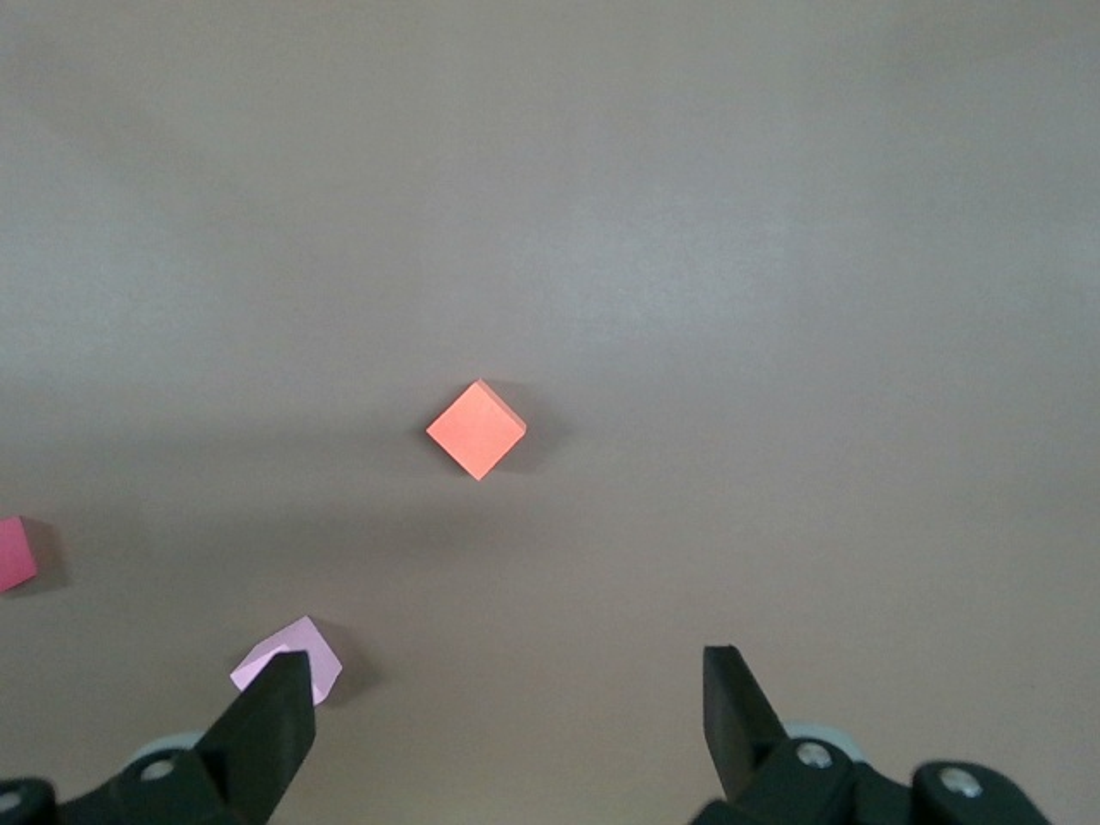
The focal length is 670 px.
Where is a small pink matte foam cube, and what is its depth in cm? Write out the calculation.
Pixel: (18, 562)
Edge pixels: (18, 518), (18, 585)
Span in pixels = 585 - 518 = 67 px
Actual span ~ 6.3 cm
Depth = focal length * actual span / span in pixels = 670 * 6.3 / 67 = 63.0 cm
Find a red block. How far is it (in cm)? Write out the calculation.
Pixel: (478, 428)
Edge pixels: (453, 455), (504, 404)
Span in pixels = sqrt((504 - 453)**2 + (455 - 404)**2) = 72 px
Actual span ~ 6.3 cm
Depth = focal length * actual span / span in pixels = 670 * 6.3 / 72 = 58.6 cm
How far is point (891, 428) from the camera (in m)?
0.628
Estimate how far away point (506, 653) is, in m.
0.654
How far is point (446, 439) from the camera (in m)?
0.577
